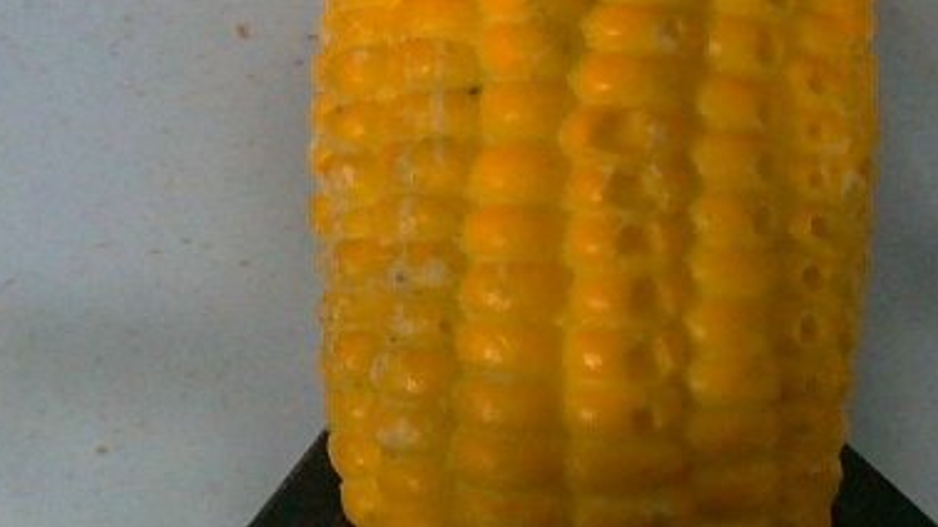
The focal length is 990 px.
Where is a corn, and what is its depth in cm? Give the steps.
Location: (595, 105)
Edges: (314, 164), (871, 181)
Apparent size = sqrt((871 - 314)^2 + (181 - 164)^2) = 557 px
Real size: about 4.2 cm
Depth = focal length * real size / apparent size = 990 * 4.2 / 557 = 7.5 cm
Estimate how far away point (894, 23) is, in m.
0.12
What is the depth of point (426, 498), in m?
0.07
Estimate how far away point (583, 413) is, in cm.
6.7
